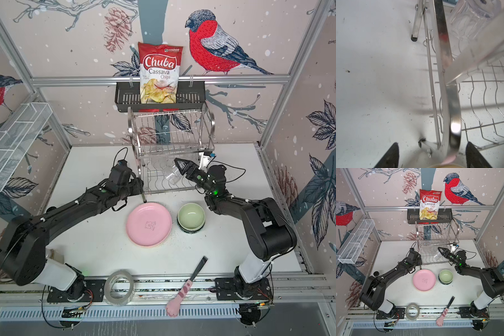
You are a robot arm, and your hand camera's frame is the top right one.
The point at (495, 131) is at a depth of 24.8cm.
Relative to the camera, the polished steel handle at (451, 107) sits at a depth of 8.8cm.
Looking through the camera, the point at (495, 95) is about 27.3cm away.
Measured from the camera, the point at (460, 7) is 17.0cm away.
